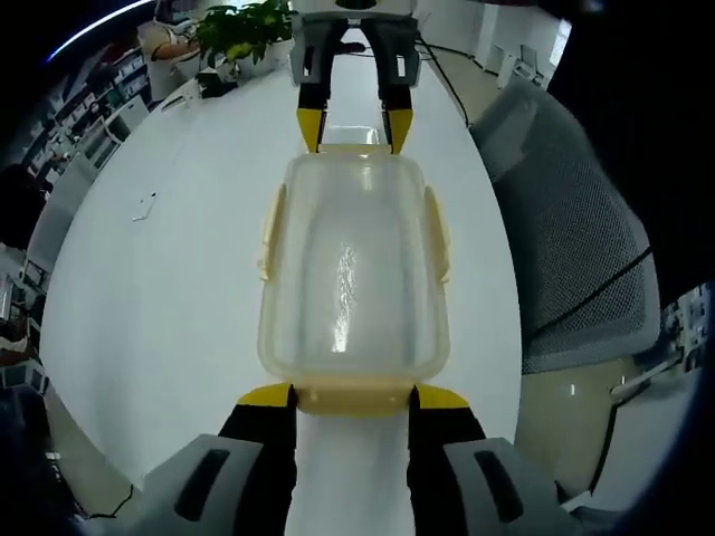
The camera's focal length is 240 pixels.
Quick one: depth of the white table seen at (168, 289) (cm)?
Around 23.8 cm.
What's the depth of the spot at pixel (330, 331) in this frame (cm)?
12.7 cm.
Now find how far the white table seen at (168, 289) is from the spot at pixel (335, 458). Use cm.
I'd say 27.9 cm.
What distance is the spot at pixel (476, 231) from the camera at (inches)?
Estimated at 10.4 in.
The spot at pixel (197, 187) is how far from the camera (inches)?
Depth: 12.0 in.
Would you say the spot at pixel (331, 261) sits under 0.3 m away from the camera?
Yes
